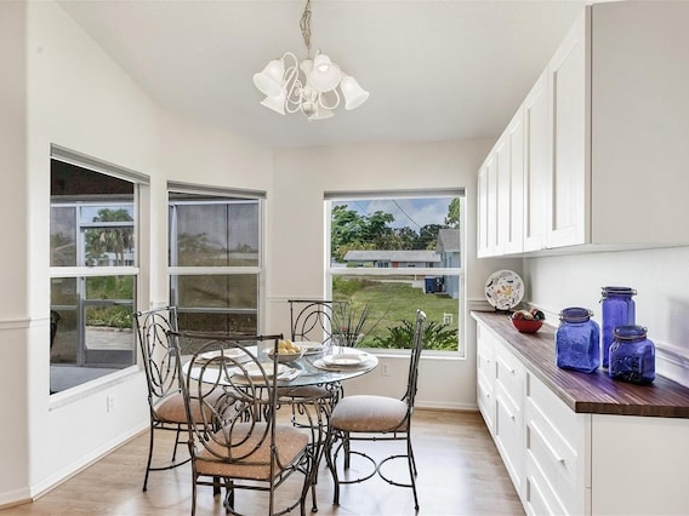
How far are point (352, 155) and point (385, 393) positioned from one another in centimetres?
219

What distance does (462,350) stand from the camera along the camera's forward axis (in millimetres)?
4018

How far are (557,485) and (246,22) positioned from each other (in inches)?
115

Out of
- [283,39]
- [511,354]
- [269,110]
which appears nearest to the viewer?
[511,354]

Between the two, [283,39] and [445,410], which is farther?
[445,410]

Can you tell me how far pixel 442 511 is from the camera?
7.68ft

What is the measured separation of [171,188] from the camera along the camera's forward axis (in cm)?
374

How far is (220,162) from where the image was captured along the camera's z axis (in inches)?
153

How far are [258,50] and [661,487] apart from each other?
3.07 m

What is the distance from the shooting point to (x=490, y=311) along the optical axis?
3776 millimetres

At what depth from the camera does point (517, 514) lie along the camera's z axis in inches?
90.5

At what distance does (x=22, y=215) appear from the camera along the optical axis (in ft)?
8.09

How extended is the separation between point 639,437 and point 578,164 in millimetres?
926

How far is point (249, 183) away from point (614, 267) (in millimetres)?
2988

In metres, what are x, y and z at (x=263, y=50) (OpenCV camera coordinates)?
(-0.54, -1.39, 2.96)

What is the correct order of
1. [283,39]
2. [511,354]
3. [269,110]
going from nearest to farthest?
[511,354] → [283,39] → [269,110]

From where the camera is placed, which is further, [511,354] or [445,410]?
[445,410]

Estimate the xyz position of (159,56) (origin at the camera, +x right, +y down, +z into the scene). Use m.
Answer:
(-1.28, -1.40, 3.08)

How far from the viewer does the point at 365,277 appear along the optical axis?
13.8 feet

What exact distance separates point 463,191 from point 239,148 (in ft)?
6.73

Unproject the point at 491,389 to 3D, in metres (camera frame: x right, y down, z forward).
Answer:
(1.01, 0.90, 3.01)

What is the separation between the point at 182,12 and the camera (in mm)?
2716

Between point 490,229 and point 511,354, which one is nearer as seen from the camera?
point 511,354
